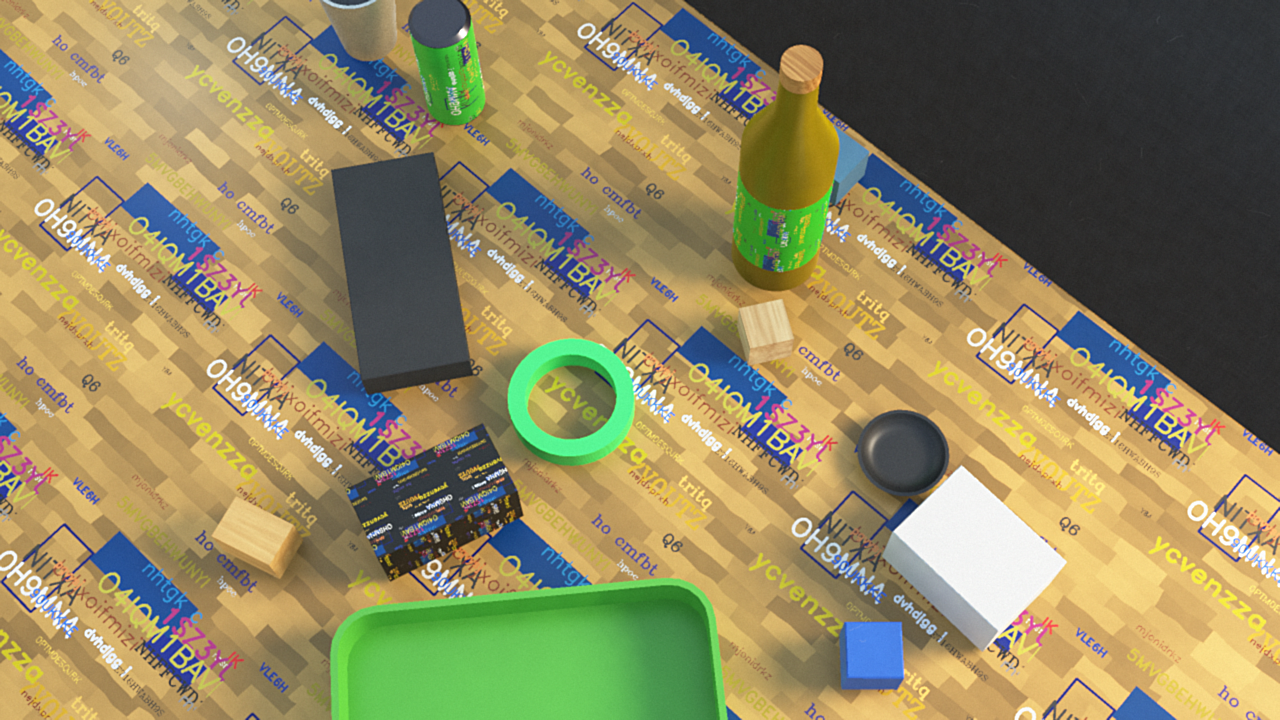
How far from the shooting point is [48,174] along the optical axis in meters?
1.52

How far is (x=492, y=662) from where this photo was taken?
1341 millimetres

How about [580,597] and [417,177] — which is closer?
[580,597]

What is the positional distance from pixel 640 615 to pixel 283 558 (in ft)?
0.95

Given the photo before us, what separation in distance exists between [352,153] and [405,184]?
3.23 inches

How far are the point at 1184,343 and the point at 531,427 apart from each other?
940 millimetres

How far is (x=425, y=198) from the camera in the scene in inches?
57.71

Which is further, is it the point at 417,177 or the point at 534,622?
the point at 417,177

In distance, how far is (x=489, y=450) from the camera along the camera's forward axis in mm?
1342

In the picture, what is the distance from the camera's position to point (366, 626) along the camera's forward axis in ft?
4.39

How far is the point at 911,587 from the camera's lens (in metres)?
1.36

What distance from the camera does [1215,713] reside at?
4.340 ft

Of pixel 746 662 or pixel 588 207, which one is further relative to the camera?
pixel 588 207

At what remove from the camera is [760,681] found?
1336 millimetres

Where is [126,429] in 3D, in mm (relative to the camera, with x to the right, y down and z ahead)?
(-430, 58, 1423)

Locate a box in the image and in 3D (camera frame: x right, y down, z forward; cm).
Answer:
(435,502), at (-16.0, 11.1, 132.5)

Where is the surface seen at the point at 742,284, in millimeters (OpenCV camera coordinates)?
(89, -65, 1469)

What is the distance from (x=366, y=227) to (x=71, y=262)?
0.870 ft
